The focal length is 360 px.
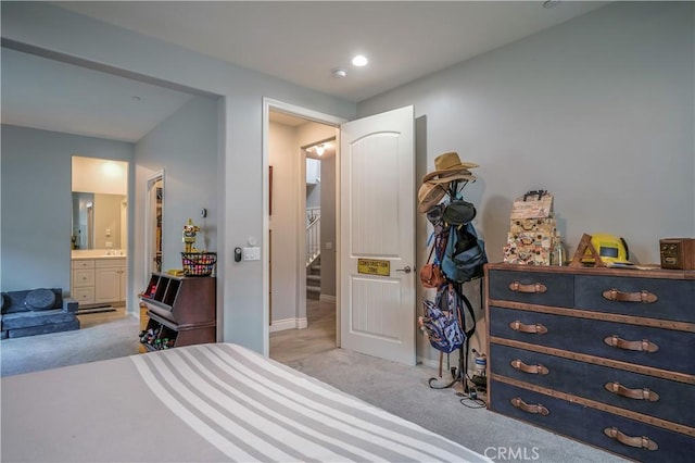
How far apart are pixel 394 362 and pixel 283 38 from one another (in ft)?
9.62

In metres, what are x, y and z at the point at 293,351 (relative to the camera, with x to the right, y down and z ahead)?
(-0.57, 1.26, 3.84)

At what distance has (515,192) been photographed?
284 cm

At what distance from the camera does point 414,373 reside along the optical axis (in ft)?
10.4

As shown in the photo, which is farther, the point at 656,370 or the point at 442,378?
the point at 442,378

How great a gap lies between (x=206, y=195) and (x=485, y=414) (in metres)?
3.24

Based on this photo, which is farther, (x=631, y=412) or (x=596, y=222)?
(x=596, y=222)

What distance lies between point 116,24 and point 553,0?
2.96 metres

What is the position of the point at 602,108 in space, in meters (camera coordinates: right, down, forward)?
(1.70, -0.82, 2.43)

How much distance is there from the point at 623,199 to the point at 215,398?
258 centimetres

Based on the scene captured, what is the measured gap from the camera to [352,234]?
152 inches

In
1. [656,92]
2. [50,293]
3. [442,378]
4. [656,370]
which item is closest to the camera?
[656,370]

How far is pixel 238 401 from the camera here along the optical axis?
1.23 metres

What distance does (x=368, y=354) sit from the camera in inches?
144

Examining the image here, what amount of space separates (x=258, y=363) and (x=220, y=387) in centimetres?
26

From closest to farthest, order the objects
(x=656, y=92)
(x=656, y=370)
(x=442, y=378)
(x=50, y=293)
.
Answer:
(x=656, y=370)
(x=656, y=92)
(x=442, y=378)
(x=50, y=293)

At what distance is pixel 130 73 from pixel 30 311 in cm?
416

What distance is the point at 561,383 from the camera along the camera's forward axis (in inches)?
84.6

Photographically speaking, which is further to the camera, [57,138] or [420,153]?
[57,138]

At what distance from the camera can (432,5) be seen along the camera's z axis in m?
2.38

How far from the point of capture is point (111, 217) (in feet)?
23.5

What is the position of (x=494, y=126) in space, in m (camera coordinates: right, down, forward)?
(1.21, -0.86, 2.99)

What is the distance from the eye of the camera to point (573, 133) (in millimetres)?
2551
